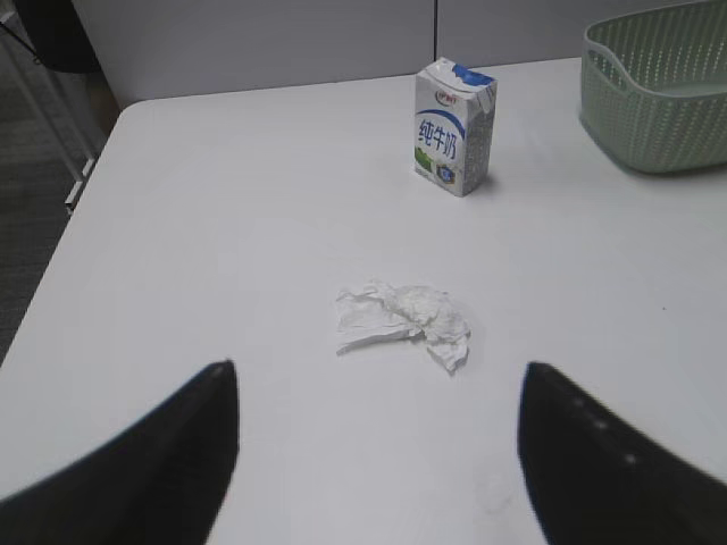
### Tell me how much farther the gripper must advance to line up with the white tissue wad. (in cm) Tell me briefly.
Estimated 28.9 centimetres.

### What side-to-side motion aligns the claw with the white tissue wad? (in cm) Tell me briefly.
1.0 centimetres right, roughly.

